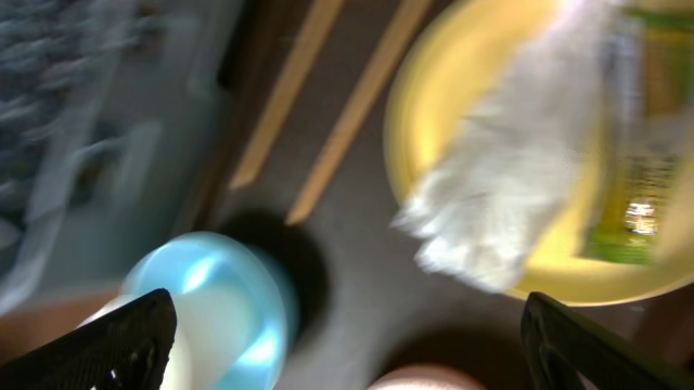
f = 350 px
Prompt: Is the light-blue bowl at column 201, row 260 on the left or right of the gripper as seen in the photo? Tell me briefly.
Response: Confirmed: left.

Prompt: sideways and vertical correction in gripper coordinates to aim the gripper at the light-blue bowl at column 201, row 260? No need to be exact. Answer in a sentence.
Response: It's 11 centimeters to the left and 8 centimeters down in the gripper's frame.

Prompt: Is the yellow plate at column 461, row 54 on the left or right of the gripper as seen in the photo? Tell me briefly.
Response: Confirmed: right.

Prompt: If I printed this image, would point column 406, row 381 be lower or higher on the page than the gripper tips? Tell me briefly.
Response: Point column 406, row 381 is lower in the image.

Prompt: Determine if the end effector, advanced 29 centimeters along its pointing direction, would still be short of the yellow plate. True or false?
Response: false

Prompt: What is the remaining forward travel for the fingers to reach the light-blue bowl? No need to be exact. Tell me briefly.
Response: 14 centimeters along the approach axis.

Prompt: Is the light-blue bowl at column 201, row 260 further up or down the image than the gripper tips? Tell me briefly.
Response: In the image, the light-blue bowl at column 201, row 260 appears further up.

